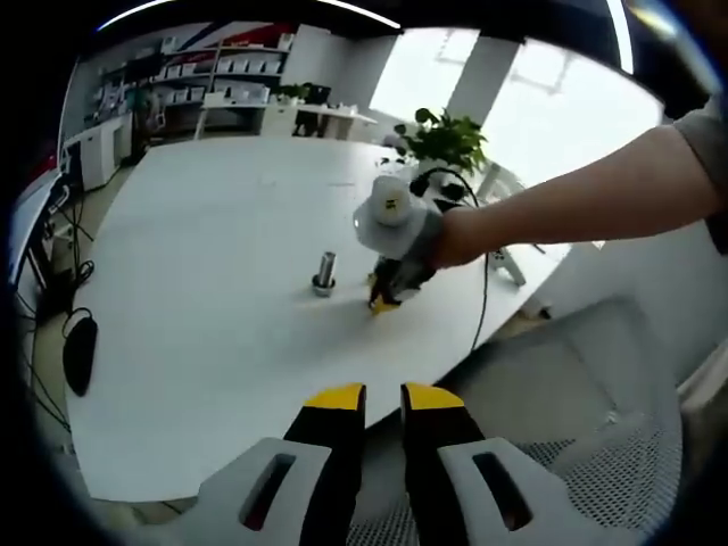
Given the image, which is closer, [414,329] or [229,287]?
[229,287]

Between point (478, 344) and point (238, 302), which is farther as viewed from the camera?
point (478, 344)

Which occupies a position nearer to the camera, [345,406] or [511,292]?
[345,406]

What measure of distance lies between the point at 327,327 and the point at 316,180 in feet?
1.659

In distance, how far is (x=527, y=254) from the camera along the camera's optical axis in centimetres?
82.9

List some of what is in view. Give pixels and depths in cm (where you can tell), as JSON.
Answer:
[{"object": "potted plant", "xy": [446, 139], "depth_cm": 86.9}, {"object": "mesh chair", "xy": [603, 455]}]

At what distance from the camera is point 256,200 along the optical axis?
48.1 centimetres

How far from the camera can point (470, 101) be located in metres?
2.320

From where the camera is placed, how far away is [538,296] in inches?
86.05

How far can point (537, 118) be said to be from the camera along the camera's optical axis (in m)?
1.826

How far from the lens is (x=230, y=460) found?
0.150 m

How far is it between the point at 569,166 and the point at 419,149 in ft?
7.067

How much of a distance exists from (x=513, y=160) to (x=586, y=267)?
4.718ft

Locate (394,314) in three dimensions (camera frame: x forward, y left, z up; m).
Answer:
(0.372, -0.022, -0.057)

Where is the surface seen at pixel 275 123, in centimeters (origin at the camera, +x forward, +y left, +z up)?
(225.5, 125.0, 184.8)

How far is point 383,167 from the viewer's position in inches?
38.34

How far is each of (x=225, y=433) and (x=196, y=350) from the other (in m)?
0.107

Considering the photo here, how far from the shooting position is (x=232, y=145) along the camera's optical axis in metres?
0.728
